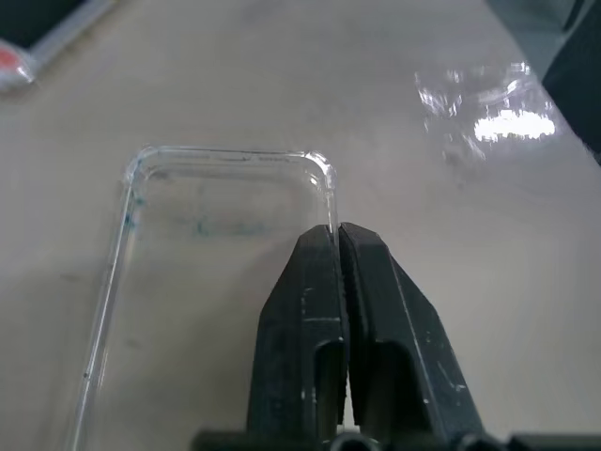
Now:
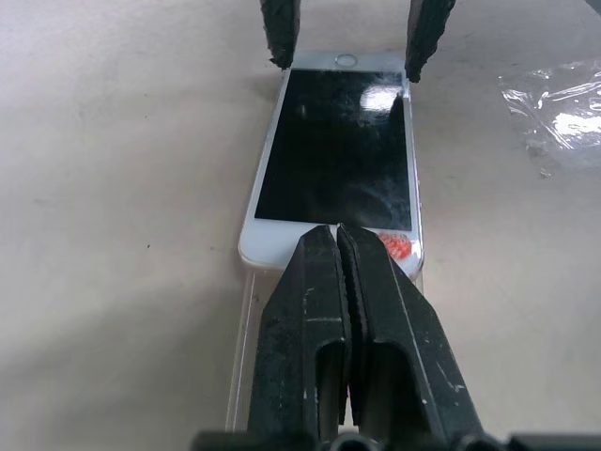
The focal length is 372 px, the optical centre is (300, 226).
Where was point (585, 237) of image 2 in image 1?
[499, 249]
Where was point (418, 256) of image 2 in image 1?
hidden
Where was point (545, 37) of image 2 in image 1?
[456, 39]
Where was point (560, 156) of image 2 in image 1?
[474, 162]
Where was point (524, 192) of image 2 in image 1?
[442, 201]
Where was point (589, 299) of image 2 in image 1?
[504, 316]
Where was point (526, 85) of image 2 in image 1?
[441, 87]
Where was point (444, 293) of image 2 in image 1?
hidden
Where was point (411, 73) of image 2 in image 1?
moved
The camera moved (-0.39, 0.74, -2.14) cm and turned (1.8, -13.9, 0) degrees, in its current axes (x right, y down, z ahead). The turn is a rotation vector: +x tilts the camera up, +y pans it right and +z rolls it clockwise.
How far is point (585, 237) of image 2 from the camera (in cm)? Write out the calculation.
Match in image 1: (499, 249)
Lens distortion: small
Corrected for the turn = (499, 249) rotated by (-1.8, 13.9, 0) degrees = (636, 266)
Disparity in x = 636 - 585 = 51 px
Pixels from centre = 636 - 300 = 336 px
Depth = (focal length · move right - pixels from centre · move ahead) / disparity = (372 · (-0.39) - 336 · (-2.14)) / 51 = (-145.08 - (-719.04)) / 51 = 573.96 / 51 = 11.3 cm
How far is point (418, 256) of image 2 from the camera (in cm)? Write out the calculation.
Match in image 1: hidden, so can't triangulate
Depth by eye ≈ 11.0 cm
